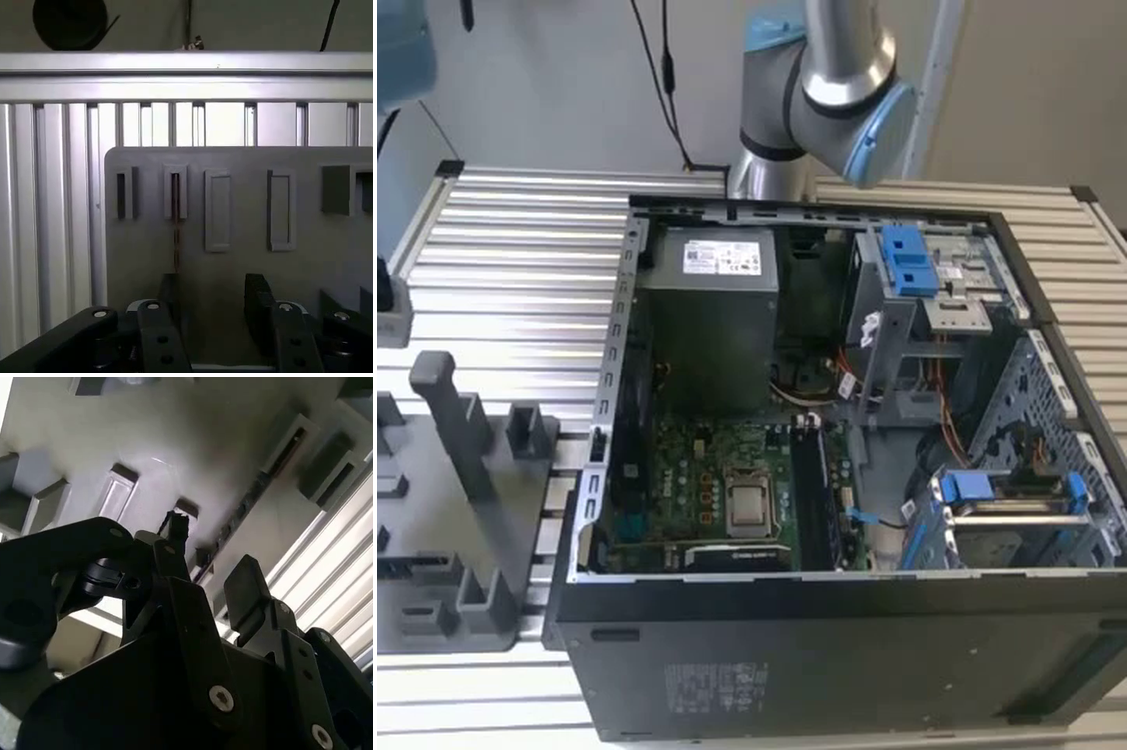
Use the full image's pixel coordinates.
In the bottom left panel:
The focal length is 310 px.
[request] Report the point-to-point distance between the ram near x=243, y=510 and the tray near x=183, y=448. In centimeters, please. Tell me briefly.
[reply] Close to 5.6 cm.
[request] Report the point-to-point distance between pixel x=304, y=410 and pixel x=277, y=469. In centimeters, please. Tell me briefly.
[reply] Close to 4.1 cm.
[request] Report the point-to-point distance between pixel x=252, y=617 and pixel x=85, y=580. In centimeters, please. Tell me briefly.
[reply] Close to 6.5 cm.
[request] Report the point-to-point distance between pixel x=16, y=702 and pixel x=112, y=473. In centimeters, please. Tell me briefly.
[reply] Close to 16.2 cm.
[request] So how far away from us is the tray near x=183, y=448 in this picture (centimeters)? Tell me briefly.
[reply] 19.4 cm or so.
[request] Depth estimate for the ram near x=243, y=510, please. In centimeters, please. Tell me briefly.
[reply] Approximately 20.8 cm.
